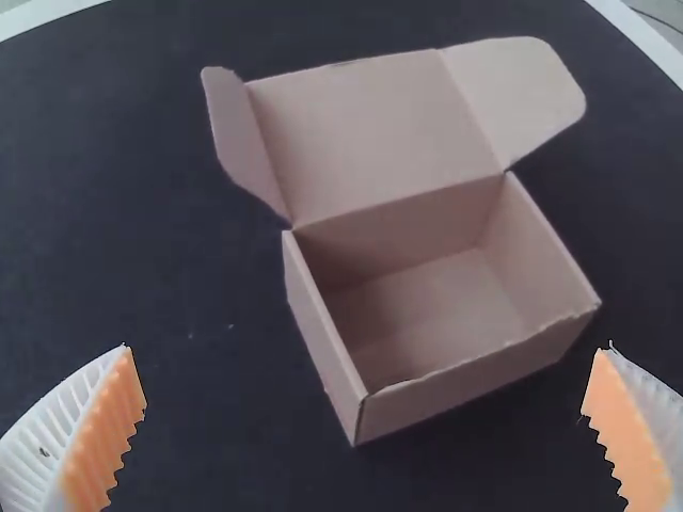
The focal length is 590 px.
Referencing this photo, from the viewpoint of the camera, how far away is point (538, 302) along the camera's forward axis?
42.6 centimetres

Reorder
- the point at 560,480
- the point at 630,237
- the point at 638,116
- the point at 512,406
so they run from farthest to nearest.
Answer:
the point at 638,116
the point at 630,237
the point at 512,406
the point at 560,480

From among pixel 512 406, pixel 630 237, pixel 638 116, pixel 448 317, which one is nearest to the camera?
pixel 512 406

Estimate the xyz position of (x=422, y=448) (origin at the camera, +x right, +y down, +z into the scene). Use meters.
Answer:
(0.037, 0.125, 0.387)

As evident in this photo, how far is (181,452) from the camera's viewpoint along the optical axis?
14.51 inches

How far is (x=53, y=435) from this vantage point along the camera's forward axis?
91 mm

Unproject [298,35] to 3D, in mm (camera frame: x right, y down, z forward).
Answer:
(-86, -283, 668)

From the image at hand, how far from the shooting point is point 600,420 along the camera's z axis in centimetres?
11.8

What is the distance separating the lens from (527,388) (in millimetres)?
419

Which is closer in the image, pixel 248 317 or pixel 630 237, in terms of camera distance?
pixel 248 317

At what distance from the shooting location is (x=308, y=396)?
40.4 centimetres

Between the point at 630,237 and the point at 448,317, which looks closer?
the point at 448,317

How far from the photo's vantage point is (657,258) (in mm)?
507

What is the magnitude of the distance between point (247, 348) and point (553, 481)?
24.4 cm

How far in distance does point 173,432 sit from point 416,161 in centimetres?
25.7

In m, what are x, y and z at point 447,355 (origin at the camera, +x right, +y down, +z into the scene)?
(0.059, 0.066, 0.430)

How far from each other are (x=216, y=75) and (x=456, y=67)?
7.80 inches

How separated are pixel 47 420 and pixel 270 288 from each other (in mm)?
359

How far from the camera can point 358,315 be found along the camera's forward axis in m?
0.445

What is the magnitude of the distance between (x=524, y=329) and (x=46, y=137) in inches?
20.51

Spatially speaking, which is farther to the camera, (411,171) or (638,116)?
(638,116)

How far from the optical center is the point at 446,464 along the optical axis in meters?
0.381

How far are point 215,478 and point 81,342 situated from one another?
0.154m
